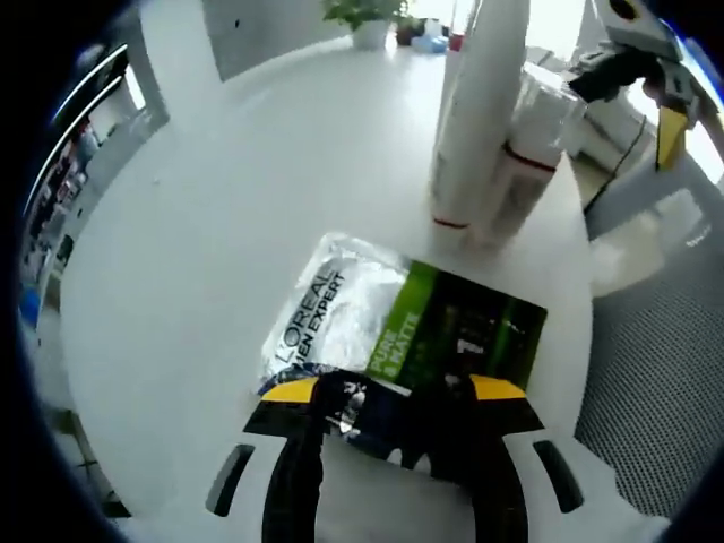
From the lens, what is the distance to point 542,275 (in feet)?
0.485

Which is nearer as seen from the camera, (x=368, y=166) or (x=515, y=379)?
(x=515, y=379)

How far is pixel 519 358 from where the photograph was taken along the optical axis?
0.118 meters

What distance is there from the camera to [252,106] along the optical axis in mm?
309

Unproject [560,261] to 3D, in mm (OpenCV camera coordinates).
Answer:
(139, -13, 152)

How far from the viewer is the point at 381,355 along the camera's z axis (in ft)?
0.400

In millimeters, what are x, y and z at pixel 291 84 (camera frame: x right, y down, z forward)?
(-199, -414, 356)

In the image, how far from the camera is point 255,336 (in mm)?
132

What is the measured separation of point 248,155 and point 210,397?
25.4cm

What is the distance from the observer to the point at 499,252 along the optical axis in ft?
0.511

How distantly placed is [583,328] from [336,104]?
38.4 cm

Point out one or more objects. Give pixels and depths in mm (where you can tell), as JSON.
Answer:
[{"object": "upright bottles", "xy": [487, 125]}, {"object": "flat sachet", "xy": [407, 334], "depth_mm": 127}]

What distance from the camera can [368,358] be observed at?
4.79 inches

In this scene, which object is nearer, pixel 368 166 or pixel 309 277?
pixel 309 277

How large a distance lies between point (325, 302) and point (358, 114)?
0.248 meters

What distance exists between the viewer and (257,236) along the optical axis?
6.53 inches

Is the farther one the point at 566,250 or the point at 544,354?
the point at 566,250

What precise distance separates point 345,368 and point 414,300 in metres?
0.054
